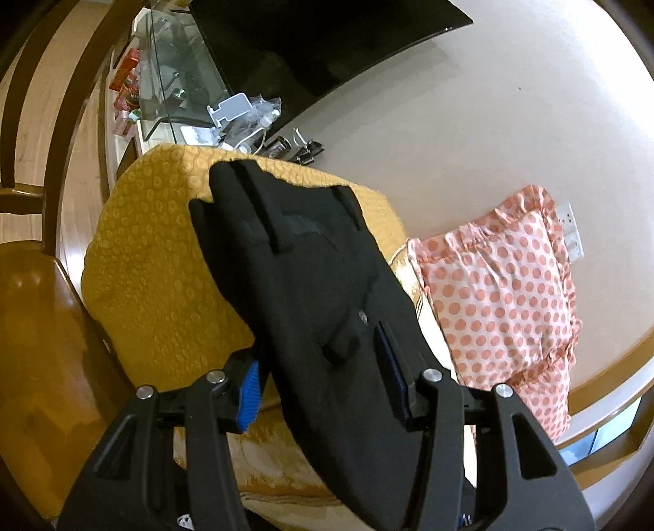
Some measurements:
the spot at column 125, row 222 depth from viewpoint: 13.6 centimetres
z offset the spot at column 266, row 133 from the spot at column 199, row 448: 52.7 centimetres
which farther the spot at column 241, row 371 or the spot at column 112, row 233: the spot at column 112, row 233
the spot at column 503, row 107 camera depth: 46.2 centimetres
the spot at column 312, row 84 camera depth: 49.8 centimetres
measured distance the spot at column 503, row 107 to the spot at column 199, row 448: 83.3 centimetres
